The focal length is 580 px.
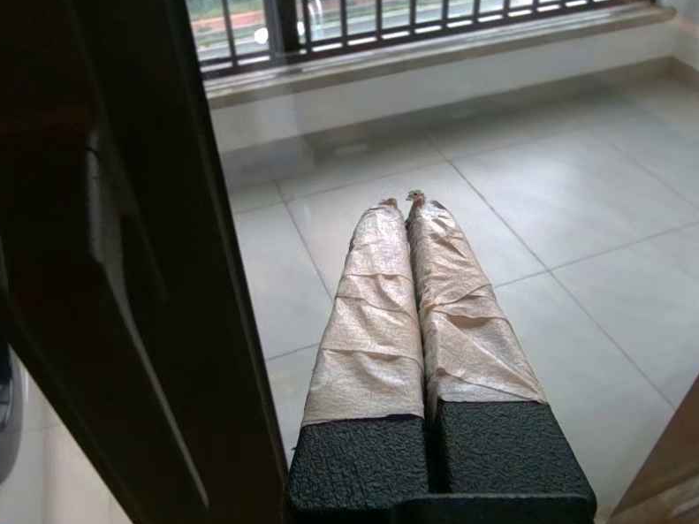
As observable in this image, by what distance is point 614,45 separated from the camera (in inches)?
95.17

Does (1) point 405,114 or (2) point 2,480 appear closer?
(2) point 2,480

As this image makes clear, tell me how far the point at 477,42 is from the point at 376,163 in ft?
2.279

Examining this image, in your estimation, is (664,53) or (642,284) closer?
(642,284)

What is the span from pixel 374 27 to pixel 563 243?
1.153m

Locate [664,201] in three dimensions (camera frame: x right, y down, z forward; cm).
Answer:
(105.7, -20.2, 190.8)

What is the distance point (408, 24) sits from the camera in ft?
7.658

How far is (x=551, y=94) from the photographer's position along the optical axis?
2.423 meters

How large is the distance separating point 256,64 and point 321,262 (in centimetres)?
92.4

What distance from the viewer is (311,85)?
2163 mm

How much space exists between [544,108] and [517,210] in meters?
0.656

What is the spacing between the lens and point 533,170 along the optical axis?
211.5 cm

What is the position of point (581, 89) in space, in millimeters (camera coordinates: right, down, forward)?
(999, -741, 2440)

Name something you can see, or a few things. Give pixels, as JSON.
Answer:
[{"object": "stile", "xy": [52, 191]}]

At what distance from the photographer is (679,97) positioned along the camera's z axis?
2.360 m

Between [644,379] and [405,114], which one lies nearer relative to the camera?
[644,379]

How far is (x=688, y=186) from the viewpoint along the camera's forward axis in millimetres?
1963

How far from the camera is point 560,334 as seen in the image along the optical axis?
5.180 feet
